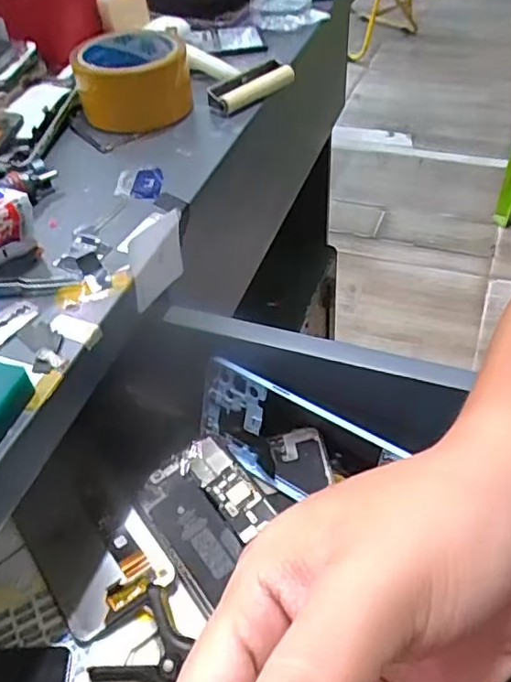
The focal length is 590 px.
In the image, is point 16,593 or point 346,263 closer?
point 16,593

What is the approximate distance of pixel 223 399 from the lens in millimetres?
431

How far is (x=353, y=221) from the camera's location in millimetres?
1668

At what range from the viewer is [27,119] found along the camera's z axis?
49.2cm

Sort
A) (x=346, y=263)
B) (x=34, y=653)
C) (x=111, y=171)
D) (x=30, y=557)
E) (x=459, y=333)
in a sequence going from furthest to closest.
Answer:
(x=346, y=263) > (x=459, y=333) > (x=111, y=171) > (x=30, y=557) > (x=34, y=653)

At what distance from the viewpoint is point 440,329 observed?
4.467 feet

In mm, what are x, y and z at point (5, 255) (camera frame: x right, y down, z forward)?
(-162, -55, 385)

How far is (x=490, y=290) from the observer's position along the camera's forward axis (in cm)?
140.3

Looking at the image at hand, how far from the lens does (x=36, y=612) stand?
37.4 cm

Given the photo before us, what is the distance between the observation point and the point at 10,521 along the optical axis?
41.8cm

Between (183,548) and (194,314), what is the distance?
0.16m

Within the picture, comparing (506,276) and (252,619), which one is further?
(506,276)

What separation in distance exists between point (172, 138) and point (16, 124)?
0.415 ft

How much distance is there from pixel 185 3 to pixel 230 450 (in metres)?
0.62

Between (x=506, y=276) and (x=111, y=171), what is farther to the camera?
(x=506, y=276)

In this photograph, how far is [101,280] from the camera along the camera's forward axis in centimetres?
37.4

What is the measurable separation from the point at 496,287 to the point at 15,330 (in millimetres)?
1294

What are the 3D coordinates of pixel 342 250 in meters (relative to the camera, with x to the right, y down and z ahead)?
(0.232, -0.243, 1.578)

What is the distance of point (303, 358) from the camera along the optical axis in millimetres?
392

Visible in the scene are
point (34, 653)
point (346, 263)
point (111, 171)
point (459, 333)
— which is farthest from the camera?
point (346, 263)

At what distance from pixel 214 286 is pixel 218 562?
58.9cm

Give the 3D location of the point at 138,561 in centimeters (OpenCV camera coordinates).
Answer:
(-7.7, 14.6, 39.0)

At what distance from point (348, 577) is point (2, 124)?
47.3 centimetres
